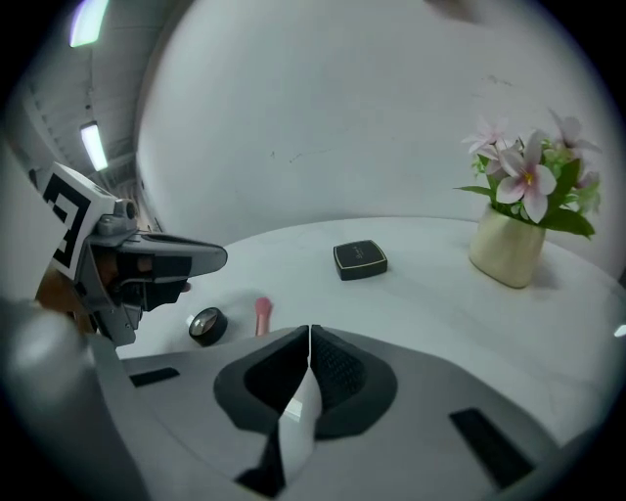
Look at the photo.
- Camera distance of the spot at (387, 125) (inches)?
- Somewhere near 9.0 inches.
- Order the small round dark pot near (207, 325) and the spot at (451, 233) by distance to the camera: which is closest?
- That's the small round dark pot near (207, 325).
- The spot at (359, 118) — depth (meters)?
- Its depth is about 0.244 meters.
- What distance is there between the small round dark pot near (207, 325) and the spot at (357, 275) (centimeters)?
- 19.1 centimeters
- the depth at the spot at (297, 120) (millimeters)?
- 297 millimeters from the camera.
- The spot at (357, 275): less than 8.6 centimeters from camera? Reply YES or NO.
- NO
